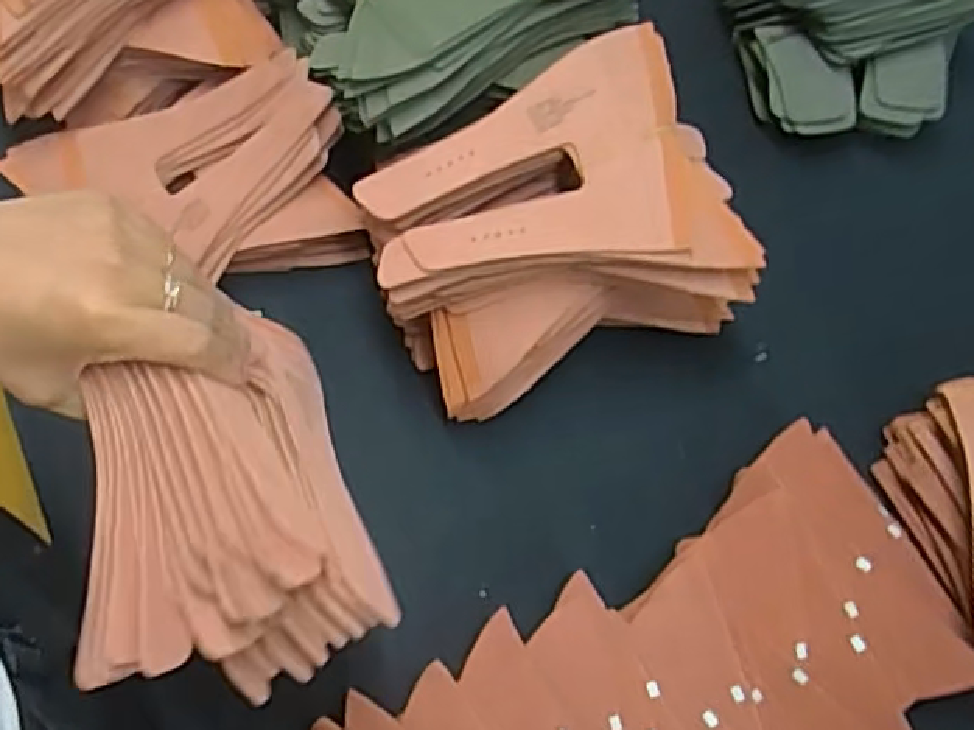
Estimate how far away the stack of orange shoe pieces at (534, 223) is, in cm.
57.2
